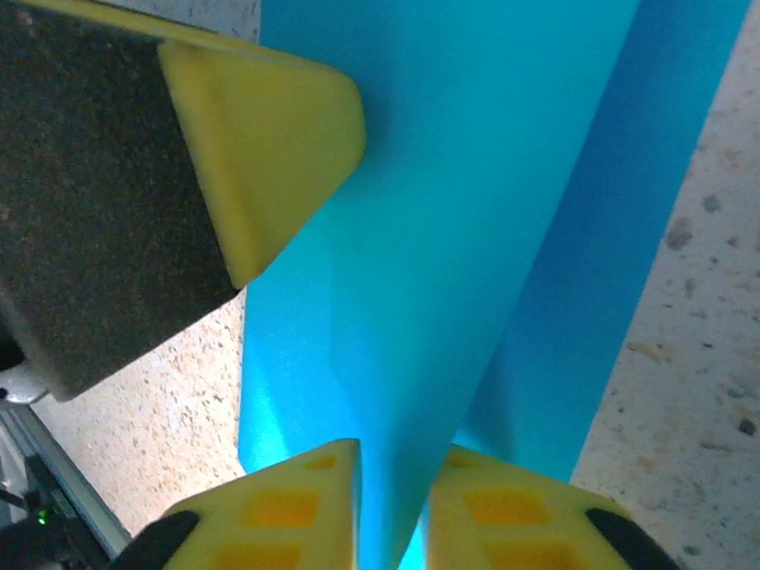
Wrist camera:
How far is the sheet at (x=475, y=236) laterally from where the fingertips are?
right: 1.6 cm
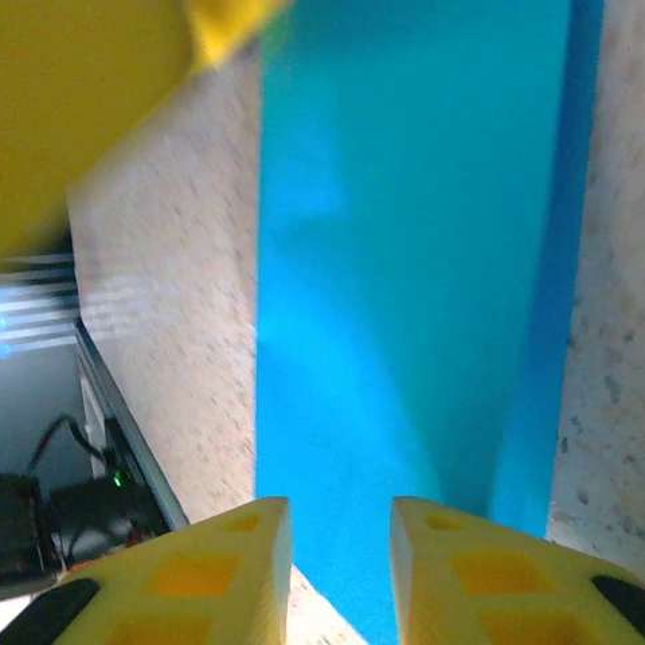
How far is the paper at (x=411, y=270) laterally from where the fingertips are?
right: 1.5 cm
